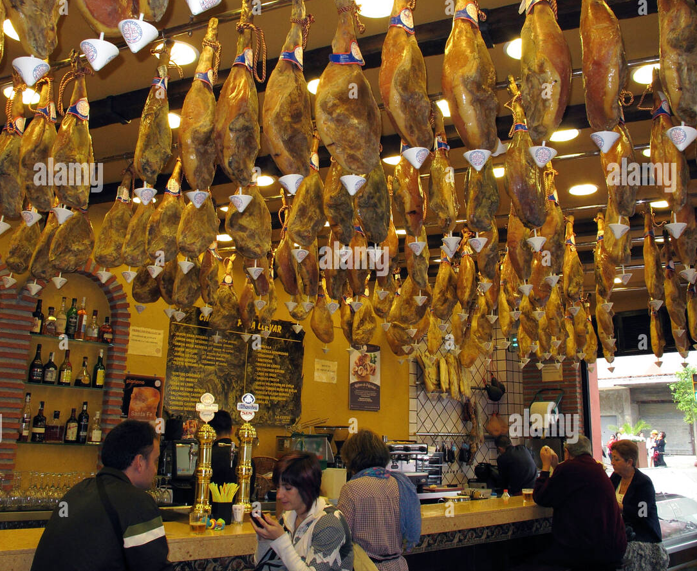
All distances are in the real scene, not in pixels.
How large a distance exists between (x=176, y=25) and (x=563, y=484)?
13.8 feet

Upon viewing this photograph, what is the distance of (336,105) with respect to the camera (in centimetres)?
215

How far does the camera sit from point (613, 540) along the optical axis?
171 inches

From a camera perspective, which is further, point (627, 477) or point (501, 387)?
point (501, 387)

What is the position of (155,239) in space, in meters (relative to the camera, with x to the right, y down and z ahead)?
(-1.13, -0.27, 3.51)

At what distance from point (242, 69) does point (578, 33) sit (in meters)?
2.11

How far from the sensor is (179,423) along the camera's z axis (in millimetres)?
6081

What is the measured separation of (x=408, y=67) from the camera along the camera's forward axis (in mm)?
2185

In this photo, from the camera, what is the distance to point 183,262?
11.6 ft

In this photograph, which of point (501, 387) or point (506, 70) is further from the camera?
point (501, 387)

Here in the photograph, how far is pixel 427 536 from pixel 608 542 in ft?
4.59

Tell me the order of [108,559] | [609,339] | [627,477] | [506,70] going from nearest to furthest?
1. [108,559]
2. [506,70]
3. [627,477]
4. [609,339]

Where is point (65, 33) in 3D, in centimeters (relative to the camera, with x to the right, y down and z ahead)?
(-173, -155, 368)

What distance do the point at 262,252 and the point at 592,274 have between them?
270 inches

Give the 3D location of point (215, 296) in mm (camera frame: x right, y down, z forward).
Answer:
(-1100, 91, 4936)

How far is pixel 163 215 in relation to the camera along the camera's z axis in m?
3.57

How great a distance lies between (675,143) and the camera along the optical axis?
1982mm

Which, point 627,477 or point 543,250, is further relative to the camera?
point 627,477

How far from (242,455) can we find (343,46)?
2.38m

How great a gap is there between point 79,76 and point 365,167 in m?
1.78

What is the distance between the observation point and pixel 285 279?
170 inches

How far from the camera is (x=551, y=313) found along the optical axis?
19.1ft

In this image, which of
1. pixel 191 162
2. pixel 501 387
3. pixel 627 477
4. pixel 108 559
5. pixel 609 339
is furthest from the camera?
pixel 501 387
